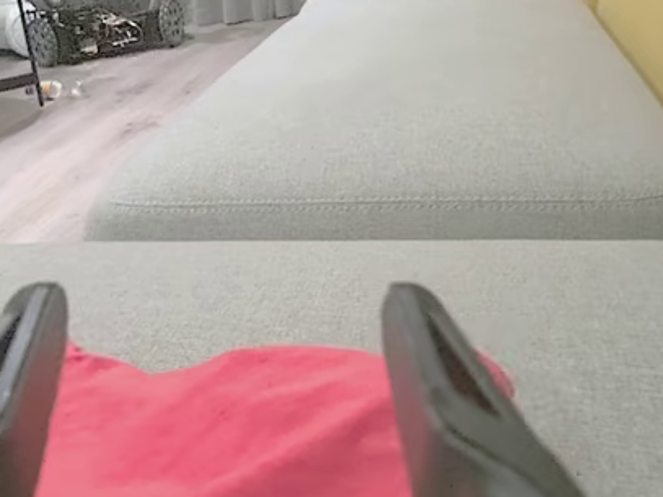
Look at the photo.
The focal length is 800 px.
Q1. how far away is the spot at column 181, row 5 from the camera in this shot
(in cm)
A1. about 358.2 centimeters

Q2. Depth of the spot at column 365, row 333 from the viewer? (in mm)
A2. about 383 millimeters

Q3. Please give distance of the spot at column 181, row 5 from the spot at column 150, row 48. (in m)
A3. about 0.320 meters

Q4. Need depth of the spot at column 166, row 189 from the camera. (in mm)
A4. about 731 millimeters

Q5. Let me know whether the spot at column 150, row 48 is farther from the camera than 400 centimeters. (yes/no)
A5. no

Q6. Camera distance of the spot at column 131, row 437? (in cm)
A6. about 26.0 centimeters

